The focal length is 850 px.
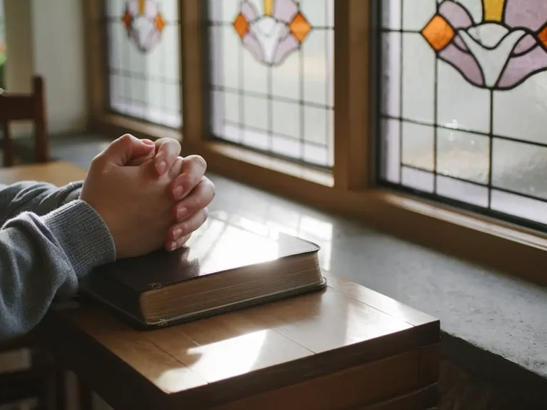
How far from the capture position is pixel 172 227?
3.54ft

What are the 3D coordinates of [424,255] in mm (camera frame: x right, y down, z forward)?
(291, 98, 1647)

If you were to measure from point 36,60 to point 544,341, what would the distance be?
2.53 metres

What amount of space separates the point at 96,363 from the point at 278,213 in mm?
1092

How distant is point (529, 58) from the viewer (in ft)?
5.04

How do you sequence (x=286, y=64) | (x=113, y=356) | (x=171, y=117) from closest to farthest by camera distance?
1. (x=113, y=356)
2. (x=286, y=64)
3. (x=171, y=117)

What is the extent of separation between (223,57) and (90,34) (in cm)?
96

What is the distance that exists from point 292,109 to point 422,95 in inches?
20.6

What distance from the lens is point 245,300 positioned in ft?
3.30

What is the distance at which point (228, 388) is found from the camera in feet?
2.69

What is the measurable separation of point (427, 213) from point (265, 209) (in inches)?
18.1

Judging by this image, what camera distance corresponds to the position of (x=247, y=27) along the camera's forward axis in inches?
95.0

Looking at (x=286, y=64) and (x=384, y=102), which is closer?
(x=384, y=102)

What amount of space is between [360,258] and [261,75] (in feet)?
3.01

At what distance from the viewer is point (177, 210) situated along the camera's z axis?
1.08 metres

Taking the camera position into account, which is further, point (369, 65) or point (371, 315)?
point (369, 65)

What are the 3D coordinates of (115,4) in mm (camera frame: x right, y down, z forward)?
(-604, -765, 3239)

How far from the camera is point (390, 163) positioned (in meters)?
1.92

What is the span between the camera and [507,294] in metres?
1.42

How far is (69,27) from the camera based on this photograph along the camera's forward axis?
10.8 feet

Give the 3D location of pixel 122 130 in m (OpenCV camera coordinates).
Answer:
(-0.55, -0.27, 3.10)

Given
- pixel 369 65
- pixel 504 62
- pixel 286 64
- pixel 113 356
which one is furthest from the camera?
pixel 286 64

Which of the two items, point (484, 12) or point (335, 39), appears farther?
point (335, 39)
